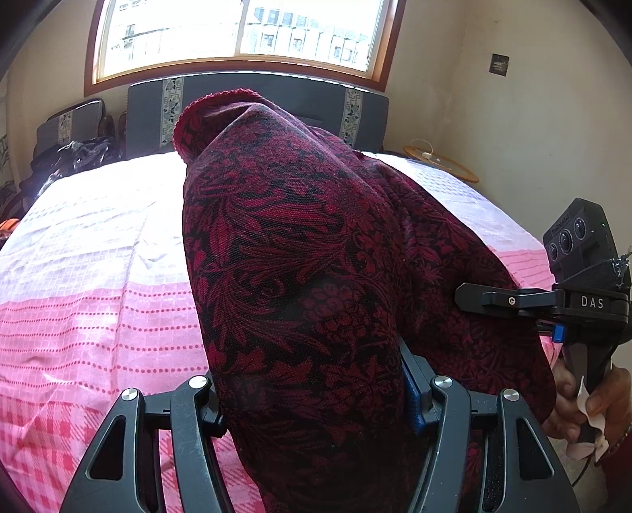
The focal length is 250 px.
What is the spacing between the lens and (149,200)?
1.110ft

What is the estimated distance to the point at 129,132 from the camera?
924 millimetres

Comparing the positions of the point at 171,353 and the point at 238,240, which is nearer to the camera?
the point at 238,240

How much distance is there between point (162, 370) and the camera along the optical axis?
0.153 m

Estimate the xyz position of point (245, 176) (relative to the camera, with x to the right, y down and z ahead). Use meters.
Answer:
(-0.027, -0.030, 0.088)

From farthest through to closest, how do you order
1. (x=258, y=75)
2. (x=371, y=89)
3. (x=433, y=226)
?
(x=371, y=89), (x=258, y=75), (x=433, y=226)

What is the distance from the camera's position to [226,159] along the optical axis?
9.1 centimetres

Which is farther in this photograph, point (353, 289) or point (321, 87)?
point (321, 87)

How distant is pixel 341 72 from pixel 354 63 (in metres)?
0.293

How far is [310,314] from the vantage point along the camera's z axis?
3.14 inches

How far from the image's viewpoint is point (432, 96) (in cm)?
153.5

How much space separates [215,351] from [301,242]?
0.157 ft

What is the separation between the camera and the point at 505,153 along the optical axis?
50.26 inches

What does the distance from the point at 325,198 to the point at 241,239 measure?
0.116 ft

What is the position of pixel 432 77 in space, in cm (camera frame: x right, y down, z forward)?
(91.2, -143.7, 142.8)

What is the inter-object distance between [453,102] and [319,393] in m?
2.324

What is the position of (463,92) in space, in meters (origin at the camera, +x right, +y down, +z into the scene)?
(1.201, -1.373, 1.440)

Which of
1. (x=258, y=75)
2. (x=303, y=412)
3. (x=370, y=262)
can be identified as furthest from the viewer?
(x=258, y=75)

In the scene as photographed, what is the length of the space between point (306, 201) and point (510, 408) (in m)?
0.104

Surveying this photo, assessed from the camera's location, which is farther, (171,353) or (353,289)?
(171,353)

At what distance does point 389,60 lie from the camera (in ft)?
4.264

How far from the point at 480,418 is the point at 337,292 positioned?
6.9cm

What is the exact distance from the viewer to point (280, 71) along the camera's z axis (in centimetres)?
117.1
